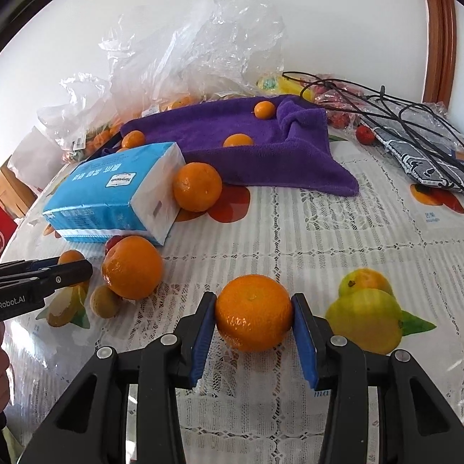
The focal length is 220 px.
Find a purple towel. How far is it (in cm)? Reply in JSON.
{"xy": [290, 154], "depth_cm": 18.3}
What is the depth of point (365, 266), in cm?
14.1
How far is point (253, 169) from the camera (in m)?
0.198
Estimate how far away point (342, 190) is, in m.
0.182
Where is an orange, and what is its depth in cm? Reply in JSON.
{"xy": [254, 309], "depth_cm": 9.9}
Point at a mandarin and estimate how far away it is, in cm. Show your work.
Position in the image: (196, 186)
Opposite edges: (172, 187), (222, 187)
Apparent span = 222 - 172 = 50 px
True span: about 4.2 cm
Distance from the camera = focal length * true span / apparent span = 220 * 4.2 / 50 = 18.5 cm
